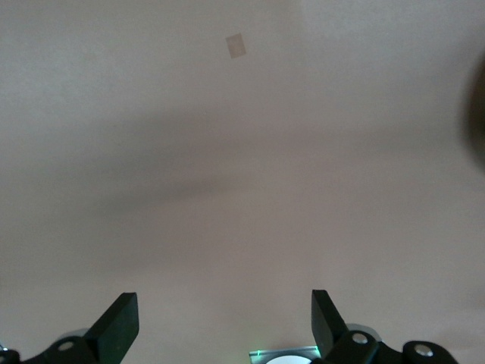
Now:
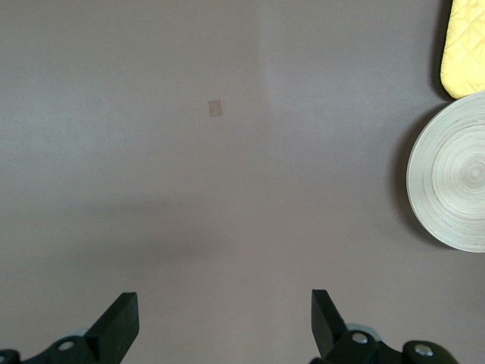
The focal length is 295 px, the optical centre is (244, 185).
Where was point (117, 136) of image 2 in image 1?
[122, 97]
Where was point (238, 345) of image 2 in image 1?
[286, 299]
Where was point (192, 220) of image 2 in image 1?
[225, 184]
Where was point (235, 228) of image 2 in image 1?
[274, 188]
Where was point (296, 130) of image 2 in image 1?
[342, 63]
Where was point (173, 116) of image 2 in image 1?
[185, 64]
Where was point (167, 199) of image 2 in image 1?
[193, 164]
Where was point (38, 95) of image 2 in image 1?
[18, 58]
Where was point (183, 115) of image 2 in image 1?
[196, 61]
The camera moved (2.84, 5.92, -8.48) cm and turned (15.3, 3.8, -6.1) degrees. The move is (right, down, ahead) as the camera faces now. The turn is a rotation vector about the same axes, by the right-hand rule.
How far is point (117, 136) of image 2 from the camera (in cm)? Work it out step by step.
Same point in image 1: (122, 97)
Lens distortion: small
With the camera's turn undone = (122, 97) rotated by (-15.3, -3.8, 6.1) degrees = (111, 164)
Shift in y = 164 - 136 = 28 px
Pixels from centre = 164 - 185 = -21 px
Depth = (focal length × move down - pixels from centre × move ahead) / shift = (295 × 5.92 - (-21) × (-8.48)) / 28 = (1746.4 - 178.08) / 28 = 1568.32 / 28 = 56.0 cm
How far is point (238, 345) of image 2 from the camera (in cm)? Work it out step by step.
Same point in image 1: (286, 299)
Lens distortion: small
With the camera's turn undone = (286, 299) rotated by (-15.3, -3.8, 6.1) degrees = (252, 405)
Shift in y = 405 - 345 = 60 px
Pixels from centre = 405 - 185 = 220 px
Depth = (focal length × move down - pixels from centre × move ahead) / shift = (295 × 5.92 - 220 × (-8.48)) / 60 = (1746.4 - (-1865.6)) / 60 = 3612 / 60 = 60.2 cm
